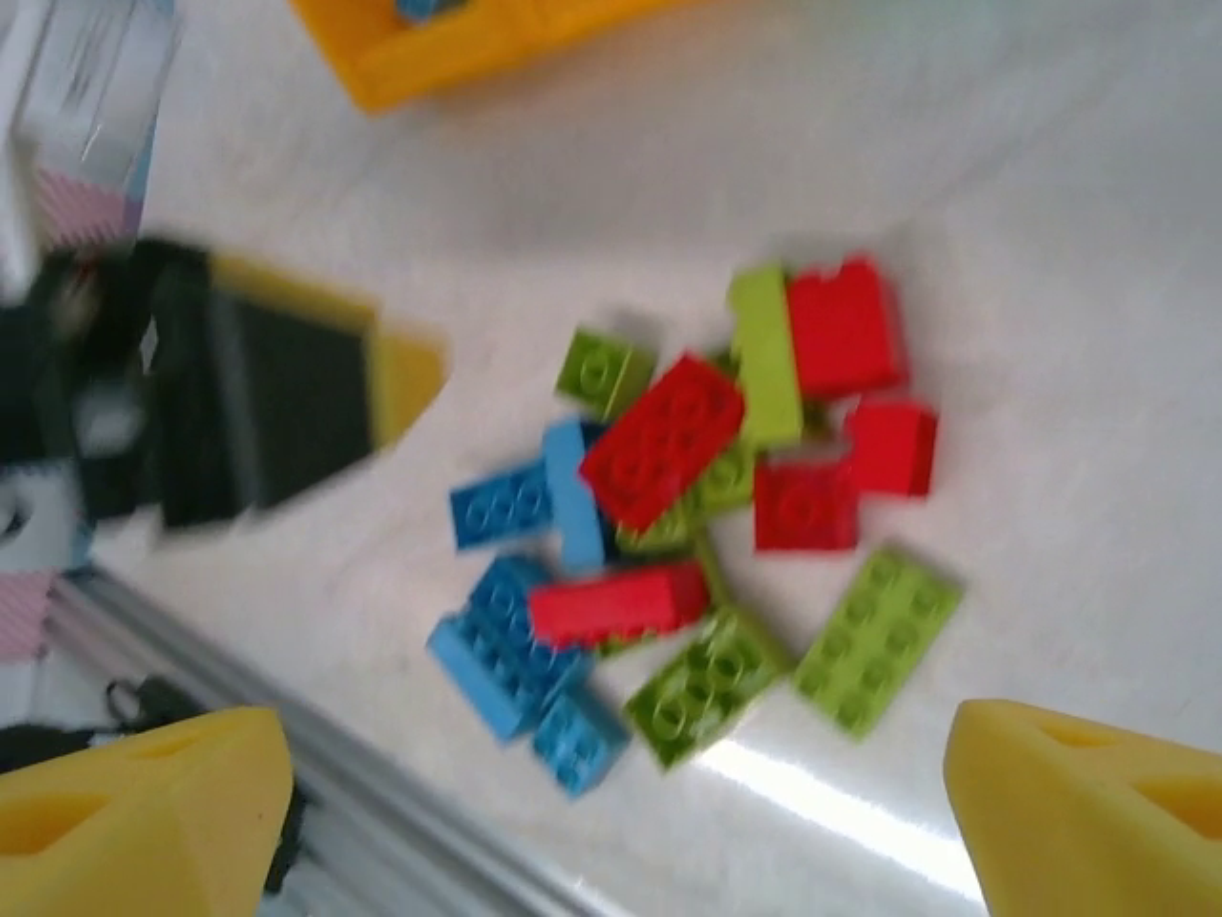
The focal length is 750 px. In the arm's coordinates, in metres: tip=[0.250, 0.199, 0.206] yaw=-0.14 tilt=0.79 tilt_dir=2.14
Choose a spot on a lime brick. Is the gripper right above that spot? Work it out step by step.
Lime brick: at (898, 602)
Spot straight below the gripper: (926, 614)
Offset right in the image ≈ -0.009 m
Offset up in the image ≈ 0.004 m
Image right, in the arm's axes = (cos(yaw), sin(yaw)) = (cos(-0.14), sin(-0.14)) = (0.990, -0.140)
Image up, in the arm's axes = (-sin(yaw), cos(yaw)) = (0.140, 0.990)
Move = offset right · image right + offset up · image up = -0.009 · (0.990, -0.140) + 0.004 · (0.140, 0.990) = (-0.008, 0.005) m
Goal = tip + move = (0.250, 0.199) + (-0.008, 0.005) = (0.242, 0.204) m
Length of the move = √((-0.008)² + 0.005²) = 0.009 m
Lined up (within 0.02 m)? 0.009 < 0.02, so yes
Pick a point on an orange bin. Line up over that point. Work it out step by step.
Orange bin: at (388, 62)
Spot straight below the gripper: (926, 614)
Offset right in the image ≈ -0.231 m
Offset up in the image ≈ 0.269 m
Image right, in the arm's axes = (cos(yaw), sin(yaw)) = (cos(-0.14), sin(-0.14)) = (0.990, -0.140)
Image up, in the arm's axes = (-sin(yaw), cos(yaw)) = (0.140, 0.990)
Move = offset right · image right + offset up · image up = -0.231 · (0.990, -0.140) + 0.269 · (0.140, 0.990) = (-0.191, 0.299) m
Goal = tip + move = (0.250, 0.199) + (-0.191, 0.299) = (0.059, 0.498) m
Length of the move = √((-0.191)² + 0.299²) = 0.355 m
Already lined up (within 0.02 m)? 0.355 ≥ 0.02, so no
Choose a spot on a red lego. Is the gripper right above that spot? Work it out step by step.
Red lego: at (652, 457)
Spot straight below the gripper: (926, 614)
Offset right in the image ≈ -0.087 m
Offset up in the image ≈ 0.056 m
Image right, in the arm's axes = (cos(yaw), sin(yaw)) = (cos(-0.14), sin(-0.14)) = (0.990, -0.140)
Image up, in the arm's axes = (-sin(yaw), cos(yaw)) = (0.140, 0.990)
Move = offset right · image right + offset up · image up = -0.087 · (0.990, -0.140) + 0.056 · (0.140, 0.990) = (-0.078, 0.068) m
Goal = tip + move = (0.250, 0.199) + (-0.078, 0.068) = (0.172, 0.267) m
Length of the move = √((-0.078)² + 0.068²) = 0.103 m
Lined up (within 0.02 m)? 0.103 ≥ 0.02, so no
